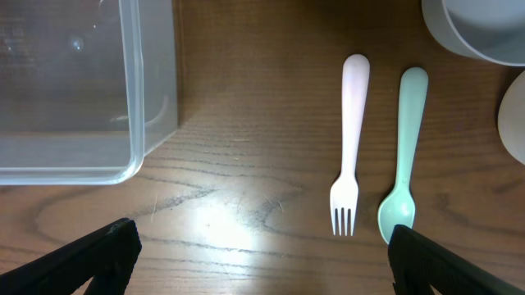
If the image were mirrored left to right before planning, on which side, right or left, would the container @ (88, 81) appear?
right
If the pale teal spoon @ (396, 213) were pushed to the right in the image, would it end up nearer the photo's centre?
no
